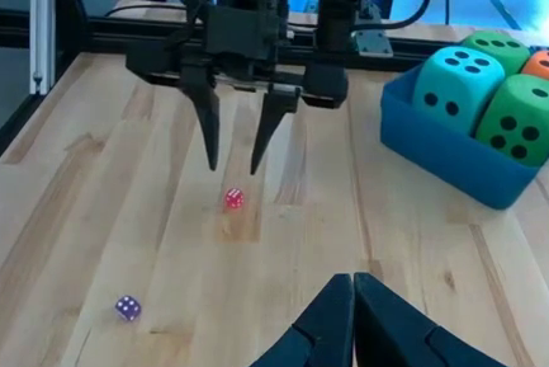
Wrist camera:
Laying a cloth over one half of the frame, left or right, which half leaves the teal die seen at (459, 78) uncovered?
left
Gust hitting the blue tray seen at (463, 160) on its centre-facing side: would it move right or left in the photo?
right
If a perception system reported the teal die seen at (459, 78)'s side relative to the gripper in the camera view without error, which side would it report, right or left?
right
